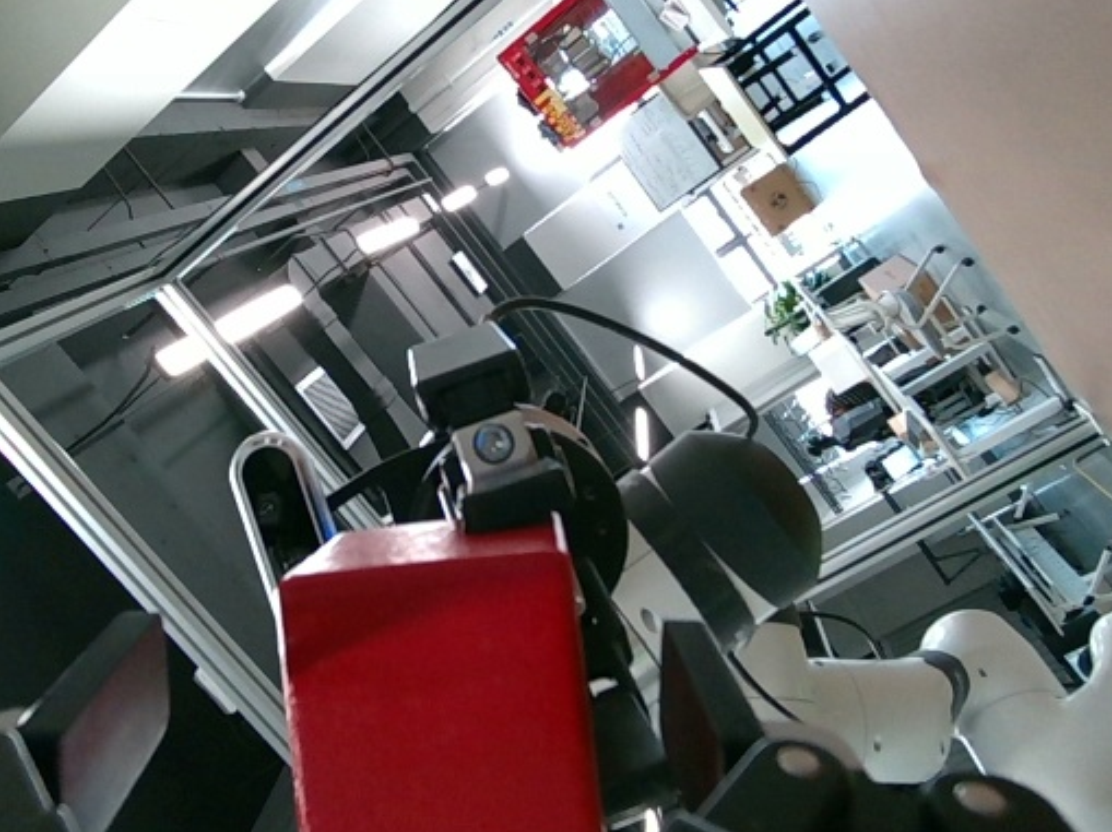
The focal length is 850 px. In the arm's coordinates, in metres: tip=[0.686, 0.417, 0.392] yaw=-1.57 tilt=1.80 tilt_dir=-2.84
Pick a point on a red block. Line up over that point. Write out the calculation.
Red block: pixel (431, 634)
Spot straight below the gripper: (421, 638)
Gap right in the picture: about 0.003 m
Gap up in the picture: about -0.003 m
Picture right, in the arm's axes = (cos(yaw), sin(yaw)) = (cos(-1.57), sin(-1.57)) = (0.001, -1.000)
Picture up, in the arm's axes = (-sin(yaw), cos(yaw)) = (1.000, 0.001)
Move = gap right * picture right + gap up * picture up = 0.003 * (0.001, -1.000) + (-0.003) * (1.000, 0.001) = (-0.003, -0.003) m
New position = tip + move = (0.686, 0.417) + (-0.003, -0.003) = (0.683, 0.414) m
Length of the move = sqrt((-0.003)^2 + (-0.003)^2) = 0.004 m
Lined up before moving (within 0.02 m)? 0.004 < 0.02, so yes
